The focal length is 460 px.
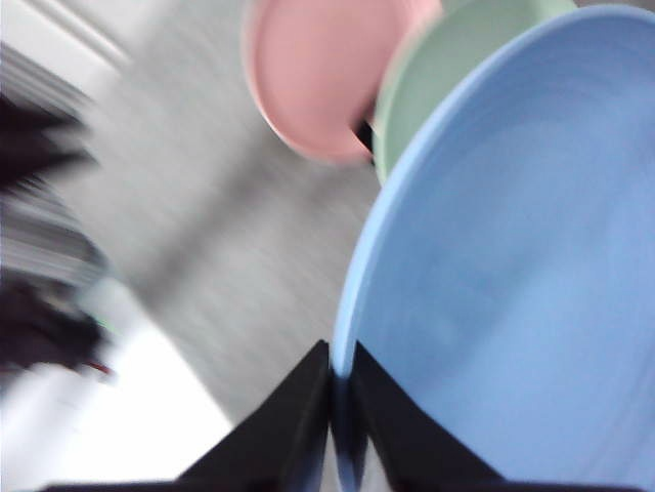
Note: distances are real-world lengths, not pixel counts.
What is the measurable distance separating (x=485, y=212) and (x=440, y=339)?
4.8 cm

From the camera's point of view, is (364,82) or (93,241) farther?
(93,241)

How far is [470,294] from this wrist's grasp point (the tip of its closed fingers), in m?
0.069

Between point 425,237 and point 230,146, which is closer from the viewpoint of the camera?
point 425,237

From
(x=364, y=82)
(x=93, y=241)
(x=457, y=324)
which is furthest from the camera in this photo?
(x=93, y=241)

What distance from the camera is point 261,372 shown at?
1.549 ft

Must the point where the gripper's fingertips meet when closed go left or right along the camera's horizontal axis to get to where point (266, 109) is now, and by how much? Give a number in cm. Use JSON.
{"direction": "left", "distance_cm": 6.3}

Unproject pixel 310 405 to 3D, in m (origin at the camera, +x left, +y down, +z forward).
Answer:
(0.005, 0.031, 0.088)

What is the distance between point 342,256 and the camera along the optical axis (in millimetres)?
472

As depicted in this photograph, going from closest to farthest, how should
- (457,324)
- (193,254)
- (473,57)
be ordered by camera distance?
(457,324) < (473,57) < (193,254)

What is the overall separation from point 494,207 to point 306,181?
0.368 m

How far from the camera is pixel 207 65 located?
64.2 cm

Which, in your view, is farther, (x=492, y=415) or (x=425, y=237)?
(x=492, y=415)

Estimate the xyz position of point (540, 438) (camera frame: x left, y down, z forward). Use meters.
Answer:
(-0.078, 0.073, 0.176)

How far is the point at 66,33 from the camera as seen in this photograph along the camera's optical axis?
129.3 centimetres

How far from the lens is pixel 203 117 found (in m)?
0.616

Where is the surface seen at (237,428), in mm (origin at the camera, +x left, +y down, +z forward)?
(17, 32, 80)

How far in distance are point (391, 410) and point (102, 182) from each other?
680 mm

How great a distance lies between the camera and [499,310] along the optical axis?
18.0 centimetres

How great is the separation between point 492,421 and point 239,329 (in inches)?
14.29

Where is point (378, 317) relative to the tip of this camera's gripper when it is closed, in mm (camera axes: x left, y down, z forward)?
(-12, -7, 19)

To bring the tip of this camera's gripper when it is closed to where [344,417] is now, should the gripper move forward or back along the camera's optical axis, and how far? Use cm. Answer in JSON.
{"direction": "back", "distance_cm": 1.9}

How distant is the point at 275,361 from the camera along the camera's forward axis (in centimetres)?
47.0

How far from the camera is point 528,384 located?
18.1cm

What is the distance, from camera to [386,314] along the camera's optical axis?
0.145m

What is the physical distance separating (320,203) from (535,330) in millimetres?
340

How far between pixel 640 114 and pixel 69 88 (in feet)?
5.234
